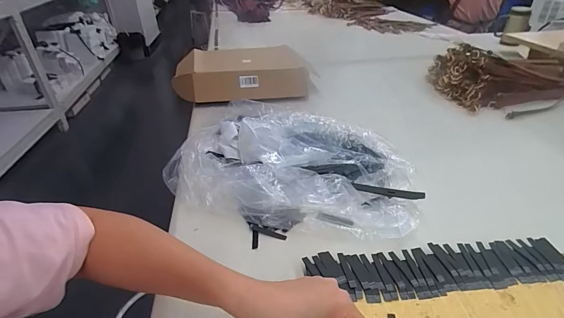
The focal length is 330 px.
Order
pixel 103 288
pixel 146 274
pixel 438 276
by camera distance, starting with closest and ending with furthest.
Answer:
1. pixel 146 274
2. pixel 438 276
3. pixel 103 288

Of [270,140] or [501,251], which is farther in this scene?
[270,140]

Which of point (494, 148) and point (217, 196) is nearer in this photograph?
point (217, 196)

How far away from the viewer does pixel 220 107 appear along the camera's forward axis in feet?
3.072

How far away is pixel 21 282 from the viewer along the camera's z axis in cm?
28.0

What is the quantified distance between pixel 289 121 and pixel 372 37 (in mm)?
1341

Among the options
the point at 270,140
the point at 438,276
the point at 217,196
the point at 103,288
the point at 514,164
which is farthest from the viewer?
the point at 103,288

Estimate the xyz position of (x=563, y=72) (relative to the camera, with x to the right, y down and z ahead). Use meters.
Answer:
(0.890, -0.270, 1.020)

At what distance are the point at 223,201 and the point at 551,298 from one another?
479 millimetres

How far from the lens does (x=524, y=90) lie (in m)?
0.948

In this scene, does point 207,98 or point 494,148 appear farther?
point 207,98

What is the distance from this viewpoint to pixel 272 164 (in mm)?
563

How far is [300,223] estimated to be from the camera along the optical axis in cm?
52.6

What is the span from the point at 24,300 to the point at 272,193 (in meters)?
0.322

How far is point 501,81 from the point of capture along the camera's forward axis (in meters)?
0.939

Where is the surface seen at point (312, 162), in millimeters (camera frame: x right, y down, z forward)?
(57, 8, 605)

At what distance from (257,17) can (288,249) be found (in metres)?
1.877

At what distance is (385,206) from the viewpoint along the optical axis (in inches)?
21.52

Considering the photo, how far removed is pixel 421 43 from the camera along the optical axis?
1701 millimetres

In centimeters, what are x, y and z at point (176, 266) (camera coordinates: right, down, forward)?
(-10.2, 10.5, 32.0)

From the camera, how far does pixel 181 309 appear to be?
1.286 ft

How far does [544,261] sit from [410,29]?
5.205 feet

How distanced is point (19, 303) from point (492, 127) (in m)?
0.957
